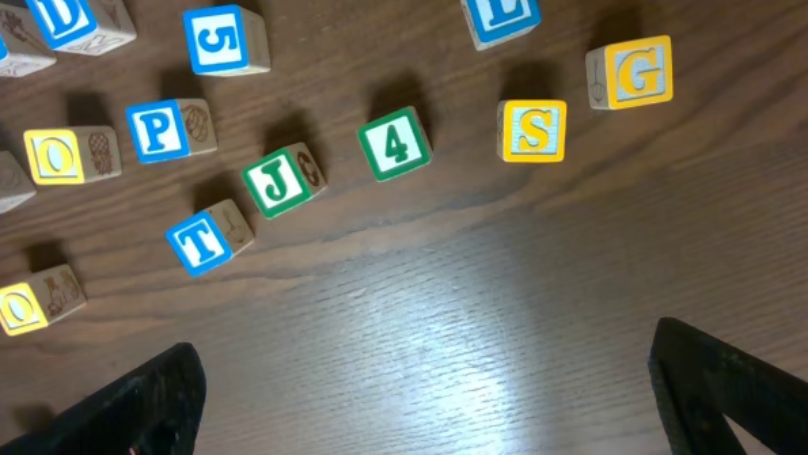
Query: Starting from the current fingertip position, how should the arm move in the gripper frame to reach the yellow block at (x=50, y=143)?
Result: Shift 19.7 cm to the left, 0.5 cm up and 15.6 cm forward.
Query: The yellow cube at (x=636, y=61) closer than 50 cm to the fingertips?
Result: yes
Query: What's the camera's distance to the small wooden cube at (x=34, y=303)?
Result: That's 26.0 cm.
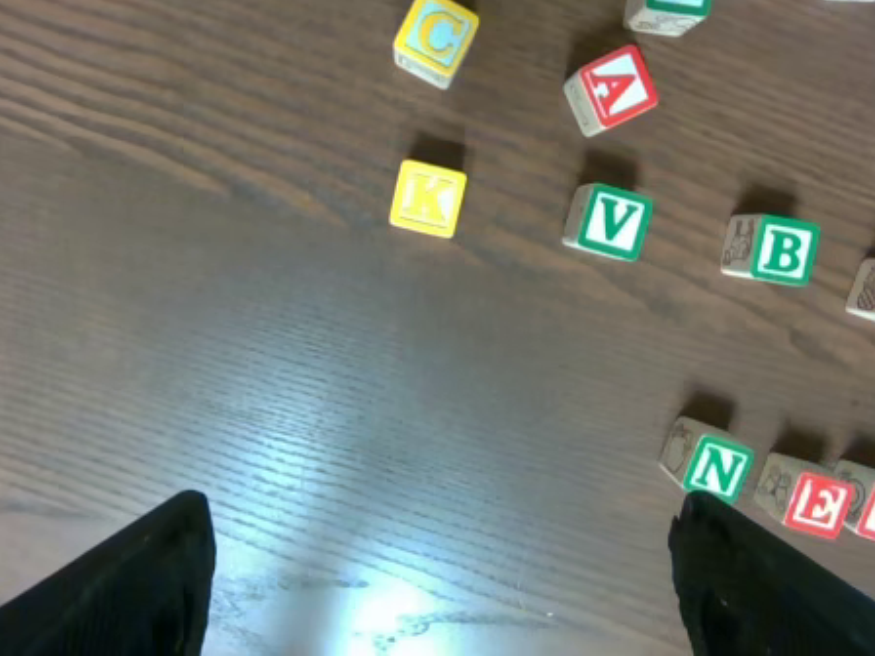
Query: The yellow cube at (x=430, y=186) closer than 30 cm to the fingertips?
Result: yes
